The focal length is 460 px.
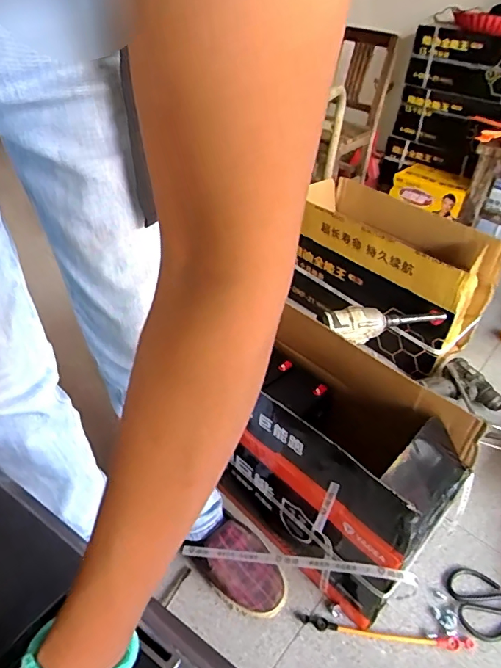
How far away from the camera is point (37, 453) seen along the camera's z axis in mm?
497

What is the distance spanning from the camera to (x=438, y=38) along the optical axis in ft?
5.89

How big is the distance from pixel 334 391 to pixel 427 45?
68.46 inches

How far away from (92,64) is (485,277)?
911 millimetres

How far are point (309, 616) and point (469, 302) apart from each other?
2.519 feet

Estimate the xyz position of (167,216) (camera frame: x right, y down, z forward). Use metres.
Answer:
(-0.031, -0.044, 0.174)

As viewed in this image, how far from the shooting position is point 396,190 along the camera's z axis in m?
1.85

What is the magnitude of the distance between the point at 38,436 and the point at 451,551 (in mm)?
645

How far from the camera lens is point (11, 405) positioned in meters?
0.44

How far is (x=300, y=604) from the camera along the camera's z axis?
2.202ft

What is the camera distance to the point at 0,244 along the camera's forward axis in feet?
1.35

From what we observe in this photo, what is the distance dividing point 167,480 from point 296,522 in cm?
51.4

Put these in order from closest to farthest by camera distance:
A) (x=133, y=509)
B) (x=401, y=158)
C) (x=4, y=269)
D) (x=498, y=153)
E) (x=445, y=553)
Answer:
(x=133, y=509), (x=4, y=269), (x=445, y=553), (x=498, y=153), (x=401, y=158)

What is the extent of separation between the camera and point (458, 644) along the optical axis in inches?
25.04

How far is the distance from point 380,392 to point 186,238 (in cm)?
57.1

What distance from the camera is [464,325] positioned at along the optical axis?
3.669ft

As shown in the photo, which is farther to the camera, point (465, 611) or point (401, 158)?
point (401, 158)

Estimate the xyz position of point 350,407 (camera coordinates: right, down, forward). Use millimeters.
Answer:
(158, 117, 733)

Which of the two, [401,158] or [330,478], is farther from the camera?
[401,158]

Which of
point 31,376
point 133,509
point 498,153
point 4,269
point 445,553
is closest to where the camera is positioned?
point 133,509

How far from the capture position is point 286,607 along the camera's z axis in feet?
2.18

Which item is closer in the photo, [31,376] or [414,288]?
[31,376]

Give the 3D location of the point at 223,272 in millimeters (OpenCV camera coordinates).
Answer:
(-9, -22, 163)
